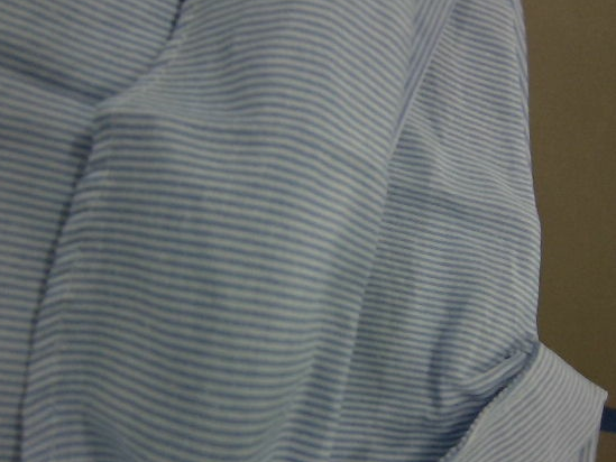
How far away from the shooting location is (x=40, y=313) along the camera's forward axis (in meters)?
0.129

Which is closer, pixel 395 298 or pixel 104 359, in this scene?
pixel 104 359

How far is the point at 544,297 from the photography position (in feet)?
0.631

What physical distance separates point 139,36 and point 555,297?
0.168 metres

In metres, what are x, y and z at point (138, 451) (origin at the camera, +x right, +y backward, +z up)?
(-0.041, -0.126, -0.054)

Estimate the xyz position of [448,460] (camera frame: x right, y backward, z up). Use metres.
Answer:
(0.044, -0.162, -0.073)

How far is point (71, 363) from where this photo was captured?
0.424 feet

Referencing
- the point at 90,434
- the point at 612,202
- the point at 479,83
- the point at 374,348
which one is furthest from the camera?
the point at 612,202

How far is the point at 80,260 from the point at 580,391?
174mm

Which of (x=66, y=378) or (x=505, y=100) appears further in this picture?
(x=505, y=100)

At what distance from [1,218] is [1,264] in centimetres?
1.1

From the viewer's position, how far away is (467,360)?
0.560ft

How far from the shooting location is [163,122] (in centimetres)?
13.4

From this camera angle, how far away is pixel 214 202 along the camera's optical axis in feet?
0.427

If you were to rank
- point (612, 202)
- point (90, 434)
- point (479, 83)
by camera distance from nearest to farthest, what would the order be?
point (90, 434), point (479, 83), point (612, 202)

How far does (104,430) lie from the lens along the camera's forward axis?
127 millimetres

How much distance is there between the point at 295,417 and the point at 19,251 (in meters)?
0.084

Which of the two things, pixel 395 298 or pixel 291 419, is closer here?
pixel 291 419

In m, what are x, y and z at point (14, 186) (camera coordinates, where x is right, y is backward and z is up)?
(-0.072, -0.128, 0.011)

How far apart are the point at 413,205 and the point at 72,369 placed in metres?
0.112

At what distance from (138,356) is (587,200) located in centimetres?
17.5

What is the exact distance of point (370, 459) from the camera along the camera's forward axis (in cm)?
16.0

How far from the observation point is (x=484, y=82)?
0.188m
